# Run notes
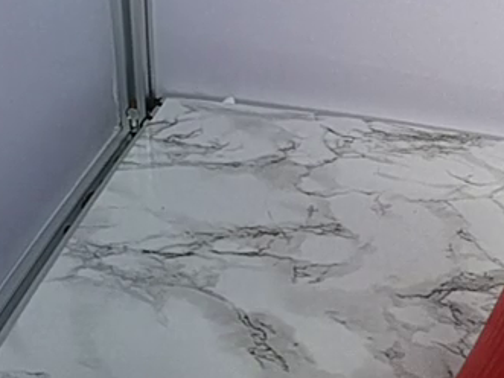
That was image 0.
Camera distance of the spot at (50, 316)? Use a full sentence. From where the picture was taken, the spot at (50, 316) is about 0.254 m away.
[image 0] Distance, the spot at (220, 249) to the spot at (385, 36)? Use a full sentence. The spot at (385, 36) lies at a distance from the spot at (220, 249) of about 0.264 m.
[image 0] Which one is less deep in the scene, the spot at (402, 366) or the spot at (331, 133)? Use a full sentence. Looking at the spot at (402, 366) and the spot at (331, 133), the camera sits closer to the spot at (402, 366).
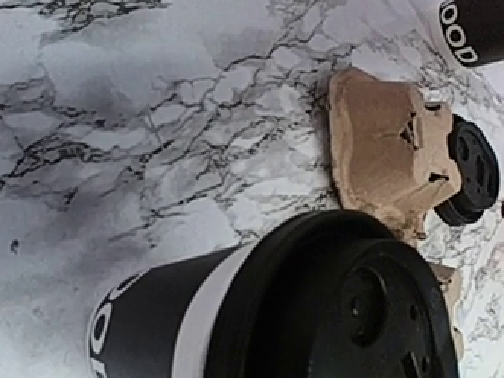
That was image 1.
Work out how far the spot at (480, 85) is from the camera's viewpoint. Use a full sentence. The spot at (480, 85) lies at roughly 0.475 m from the camera.
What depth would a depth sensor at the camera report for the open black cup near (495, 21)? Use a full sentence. The open black cup near (495, 21) appears at a camera distance of 0.374 m.
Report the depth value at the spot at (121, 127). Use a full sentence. Judging by eye, the spot at (121, 127) is 0.226 m from the camera.
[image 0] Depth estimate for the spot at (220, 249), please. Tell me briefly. The depth of the spot at (220, 249) is 0.306 m.
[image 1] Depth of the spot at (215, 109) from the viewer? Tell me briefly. The depth of the spot at (215, 109) is 0.261 m.
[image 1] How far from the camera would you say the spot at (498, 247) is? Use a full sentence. The distance from the camera to the spot at (498, 247) comes out to 0.445 m.
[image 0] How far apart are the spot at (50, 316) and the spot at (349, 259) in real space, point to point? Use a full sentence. The straight-line distance between the spot at (50, 316) and the spot at (349, 259) is 0.174 m.
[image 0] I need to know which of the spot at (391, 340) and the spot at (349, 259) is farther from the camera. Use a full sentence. Between the spot at (391, 340) and the spot at (349, 259), the more distant from the lens is the spot at (349, 259).
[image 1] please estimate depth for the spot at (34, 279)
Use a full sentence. Judging by eye, the spot at (34, 279) is 0.190 m from the camera.
